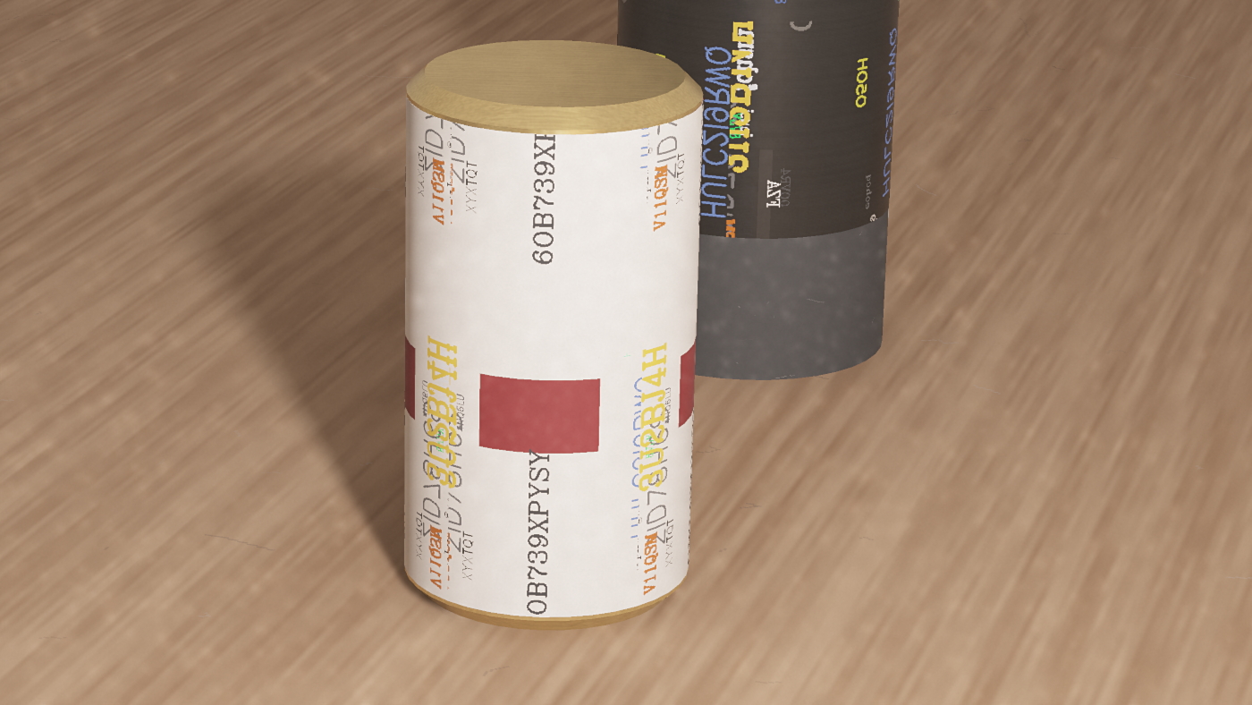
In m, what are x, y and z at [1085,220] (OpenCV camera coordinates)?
(0.143, -0.041, 1.132)

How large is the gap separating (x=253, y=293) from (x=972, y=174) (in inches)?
10.18

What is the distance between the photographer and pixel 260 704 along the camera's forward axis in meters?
0.781

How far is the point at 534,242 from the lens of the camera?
31.02 inches

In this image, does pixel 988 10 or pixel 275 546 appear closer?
pixel 275 546

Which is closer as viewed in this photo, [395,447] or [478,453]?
[478,453]

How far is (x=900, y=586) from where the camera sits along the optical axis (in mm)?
851

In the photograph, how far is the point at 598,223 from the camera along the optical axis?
78.8cm

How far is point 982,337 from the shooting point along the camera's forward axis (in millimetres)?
1023

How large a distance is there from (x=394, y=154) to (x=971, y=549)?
14.37 inches

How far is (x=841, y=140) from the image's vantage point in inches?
38.18

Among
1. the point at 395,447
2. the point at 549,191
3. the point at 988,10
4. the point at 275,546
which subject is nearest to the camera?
the point at 549,191

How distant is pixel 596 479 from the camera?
80.8 centimetres

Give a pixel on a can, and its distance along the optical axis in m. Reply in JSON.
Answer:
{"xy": [550, 331], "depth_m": 0.794}

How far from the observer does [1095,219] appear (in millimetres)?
1133

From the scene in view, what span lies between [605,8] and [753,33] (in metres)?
0.428

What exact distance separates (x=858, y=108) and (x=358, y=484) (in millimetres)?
174

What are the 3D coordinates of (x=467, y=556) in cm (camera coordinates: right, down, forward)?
(-3.6, 4.6, 81.7)
